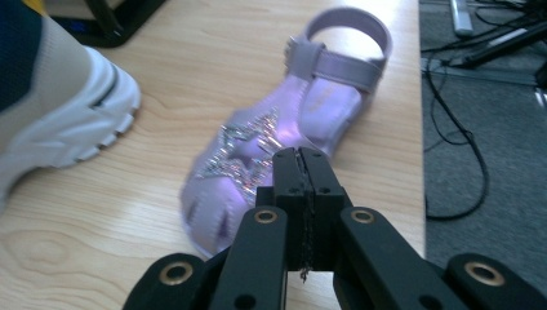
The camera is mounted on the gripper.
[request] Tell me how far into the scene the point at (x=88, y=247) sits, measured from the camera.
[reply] 159 mm
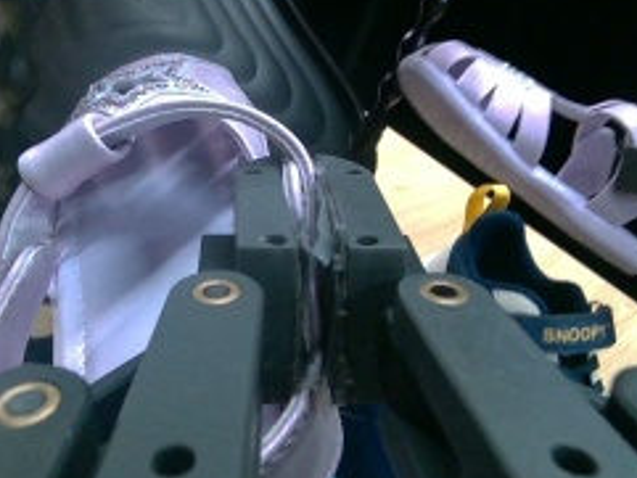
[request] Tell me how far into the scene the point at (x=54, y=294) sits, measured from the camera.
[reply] 117 mm
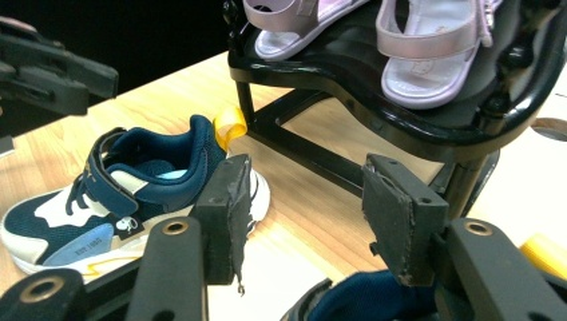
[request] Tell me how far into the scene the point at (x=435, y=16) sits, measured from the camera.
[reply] 220 mm
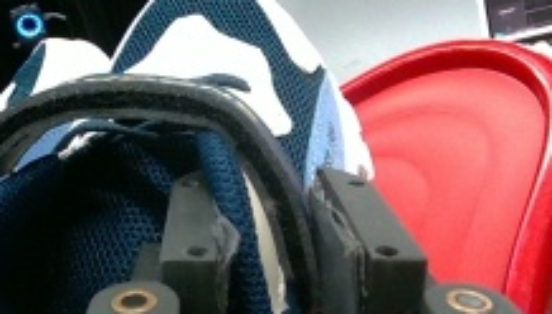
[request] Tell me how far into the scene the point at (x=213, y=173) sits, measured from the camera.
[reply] 102 mm
